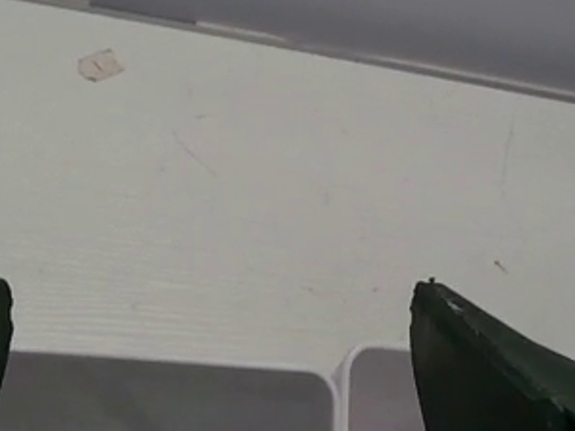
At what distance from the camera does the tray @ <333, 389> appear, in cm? 19.9 cm.
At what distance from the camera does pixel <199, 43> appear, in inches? 19.5 in.
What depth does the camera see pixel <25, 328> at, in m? 0.329 m.
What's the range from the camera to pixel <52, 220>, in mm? 370 mm.
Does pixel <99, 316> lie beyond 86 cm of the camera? Nope.
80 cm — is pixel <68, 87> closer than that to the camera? Yep.
